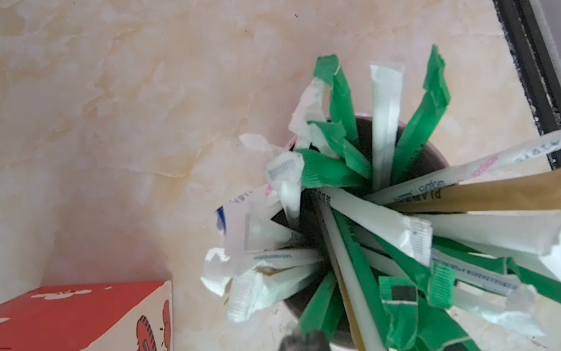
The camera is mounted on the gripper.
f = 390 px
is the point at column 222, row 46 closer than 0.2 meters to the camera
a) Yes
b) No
b
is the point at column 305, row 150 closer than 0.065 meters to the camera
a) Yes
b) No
b
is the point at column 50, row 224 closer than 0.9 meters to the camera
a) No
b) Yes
b
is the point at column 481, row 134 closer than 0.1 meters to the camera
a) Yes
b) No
b
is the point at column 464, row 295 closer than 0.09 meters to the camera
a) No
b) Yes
a
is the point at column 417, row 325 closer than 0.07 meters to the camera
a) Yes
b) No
b
